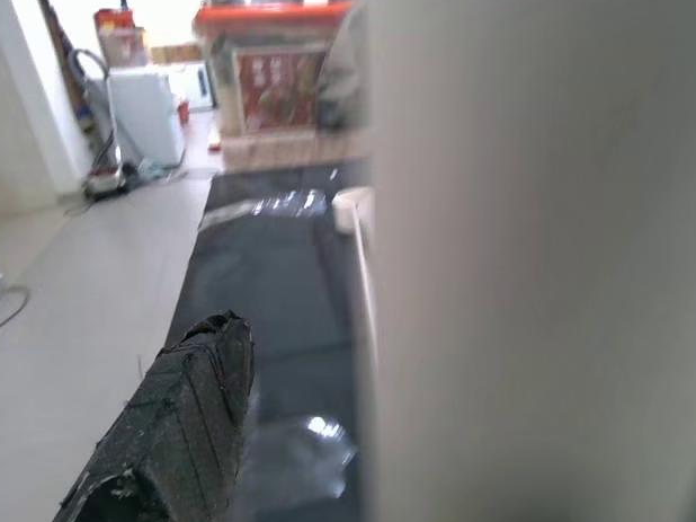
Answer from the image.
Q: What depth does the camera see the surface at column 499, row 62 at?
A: Depth: 6.0 cm.
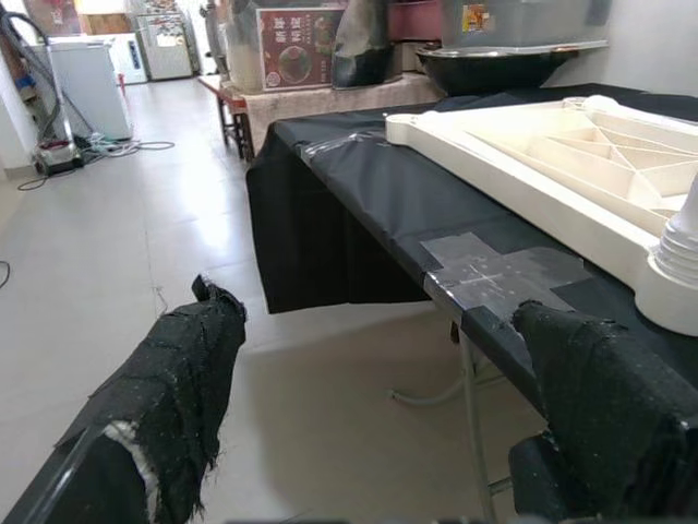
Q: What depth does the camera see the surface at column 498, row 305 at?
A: Depth: 33.5 cm.
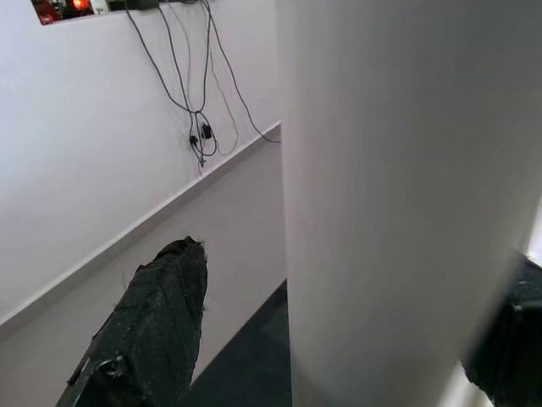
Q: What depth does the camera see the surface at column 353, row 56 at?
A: Depth: 4.0 cm.
